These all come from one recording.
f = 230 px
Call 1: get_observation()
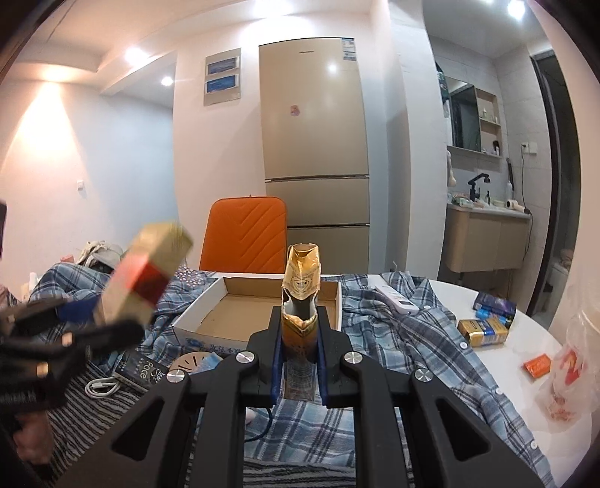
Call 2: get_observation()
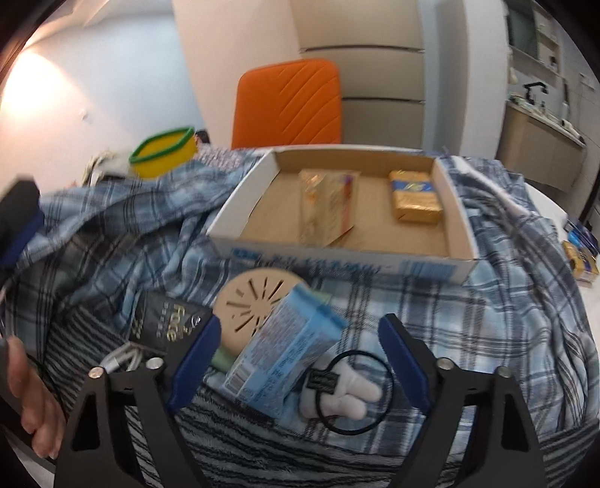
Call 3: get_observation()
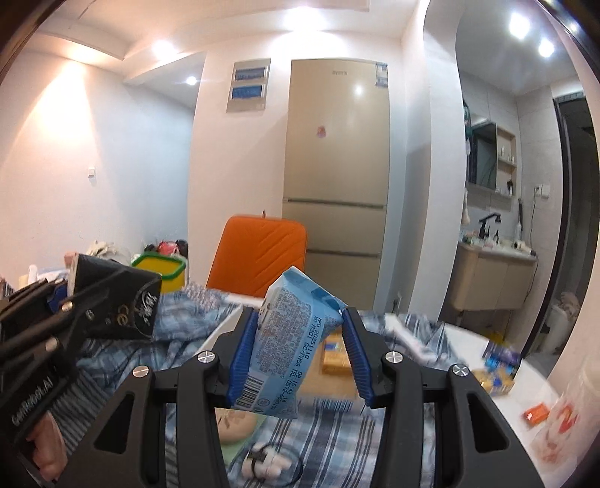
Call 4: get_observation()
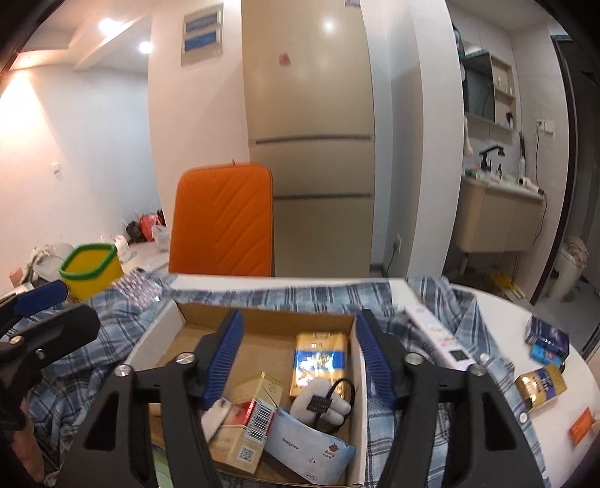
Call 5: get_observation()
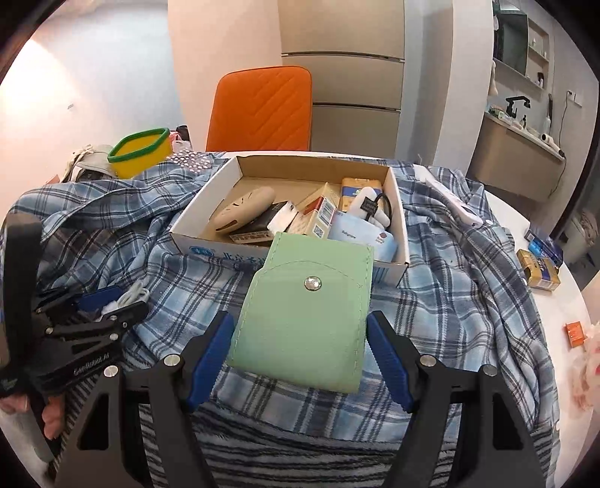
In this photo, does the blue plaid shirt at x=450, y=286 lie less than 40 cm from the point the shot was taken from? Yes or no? yes
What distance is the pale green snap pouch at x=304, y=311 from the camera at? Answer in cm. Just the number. 11.9
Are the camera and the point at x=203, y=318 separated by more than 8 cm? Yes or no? yes
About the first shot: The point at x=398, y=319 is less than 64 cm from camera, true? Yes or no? yes
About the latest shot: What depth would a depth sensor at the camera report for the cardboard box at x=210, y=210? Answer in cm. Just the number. 29.1
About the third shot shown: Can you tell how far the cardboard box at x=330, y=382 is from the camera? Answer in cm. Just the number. 30.7
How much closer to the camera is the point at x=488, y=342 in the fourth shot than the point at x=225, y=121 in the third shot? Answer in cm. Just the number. 132.7
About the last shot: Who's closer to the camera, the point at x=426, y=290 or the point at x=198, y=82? point at x=426, y=290
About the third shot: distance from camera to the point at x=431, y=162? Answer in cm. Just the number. 103.2
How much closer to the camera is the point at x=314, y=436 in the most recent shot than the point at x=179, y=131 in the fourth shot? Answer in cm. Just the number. 115.8
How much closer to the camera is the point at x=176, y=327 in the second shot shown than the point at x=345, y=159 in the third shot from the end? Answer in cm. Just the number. 88.3
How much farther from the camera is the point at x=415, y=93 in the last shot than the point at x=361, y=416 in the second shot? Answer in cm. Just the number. 99.4
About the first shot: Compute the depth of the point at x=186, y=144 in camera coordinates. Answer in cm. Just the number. 156.9
